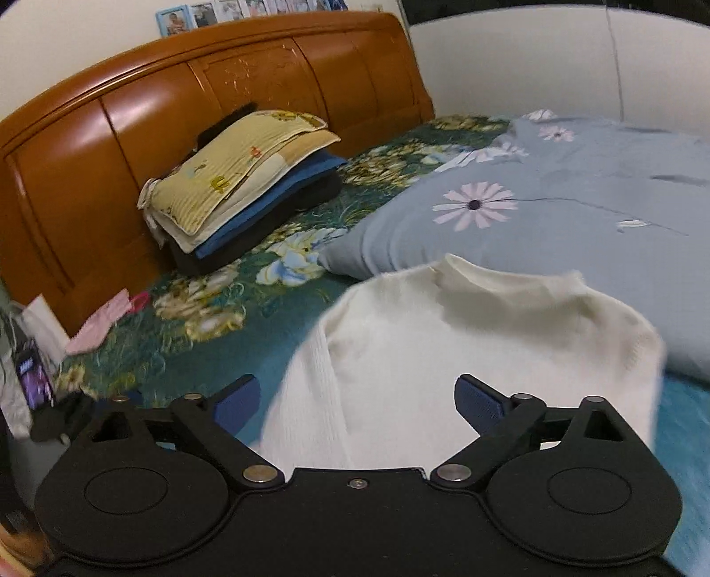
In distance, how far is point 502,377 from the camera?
27.9 centimetres

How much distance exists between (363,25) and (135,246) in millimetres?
1199

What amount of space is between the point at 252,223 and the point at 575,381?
63.1 centimetres

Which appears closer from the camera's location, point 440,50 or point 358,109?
point 358,109

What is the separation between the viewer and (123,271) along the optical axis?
2.127ft

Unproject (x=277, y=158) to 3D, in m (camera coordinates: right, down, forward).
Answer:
(-0.173, -0.288, 0.631)

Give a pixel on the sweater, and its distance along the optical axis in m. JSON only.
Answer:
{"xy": [466, 337], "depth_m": 0.331}

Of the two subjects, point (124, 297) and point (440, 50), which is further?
point (440, 50)

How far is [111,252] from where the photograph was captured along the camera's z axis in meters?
0.614

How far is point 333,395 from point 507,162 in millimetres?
554

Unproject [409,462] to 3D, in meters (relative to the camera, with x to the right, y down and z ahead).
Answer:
(0.038, 0.130, 0.236)

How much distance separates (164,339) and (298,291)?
25.4cm

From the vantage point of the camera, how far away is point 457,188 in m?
0.526

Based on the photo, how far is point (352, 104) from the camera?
103.8cm

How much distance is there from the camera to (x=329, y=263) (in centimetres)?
49.7

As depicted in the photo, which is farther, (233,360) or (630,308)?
(233,360)

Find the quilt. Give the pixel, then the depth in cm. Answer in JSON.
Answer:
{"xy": [555, 200], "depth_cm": 42.7}

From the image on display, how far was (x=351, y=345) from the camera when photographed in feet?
1.146

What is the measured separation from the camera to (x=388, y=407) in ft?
0.930
